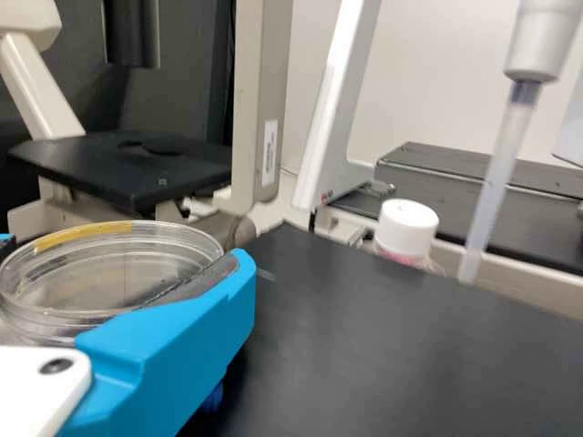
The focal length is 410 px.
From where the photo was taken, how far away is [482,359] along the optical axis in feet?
0.60

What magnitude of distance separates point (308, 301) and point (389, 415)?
75 mm

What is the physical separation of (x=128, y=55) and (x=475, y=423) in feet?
1.16

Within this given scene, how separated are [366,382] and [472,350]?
0.06 meters

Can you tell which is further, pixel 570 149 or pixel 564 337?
pixel 570 149

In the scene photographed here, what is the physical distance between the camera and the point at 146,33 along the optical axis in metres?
0.34

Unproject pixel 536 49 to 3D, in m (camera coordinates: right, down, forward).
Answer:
(0.141, -0.096, 0.236)

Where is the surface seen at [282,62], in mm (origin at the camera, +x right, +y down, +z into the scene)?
(-6, -115, 304)

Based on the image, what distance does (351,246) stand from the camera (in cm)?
27.9

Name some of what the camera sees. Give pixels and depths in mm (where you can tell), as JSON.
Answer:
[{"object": "clear petri dish", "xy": [83, 278]}, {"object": "white-capped bottle", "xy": [407, 230], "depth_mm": 269}]

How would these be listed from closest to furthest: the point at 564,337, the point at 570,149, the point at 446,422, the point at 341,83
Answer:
the point at 446,422, the point at 564,337, the point at 341,83, the point at 570,149

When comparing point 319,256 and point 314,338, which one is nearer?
point 314,338

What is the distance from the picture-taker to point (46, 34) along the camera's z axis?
48.9 cm

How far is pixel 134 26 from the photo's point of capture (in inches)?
13.30

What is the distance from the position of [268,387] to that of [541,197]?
44.8 cm

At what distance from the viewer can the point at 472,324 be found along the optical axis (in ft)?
0.68

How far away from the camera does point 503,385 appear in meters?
0.17

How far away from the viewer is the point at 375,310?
21.0 cm
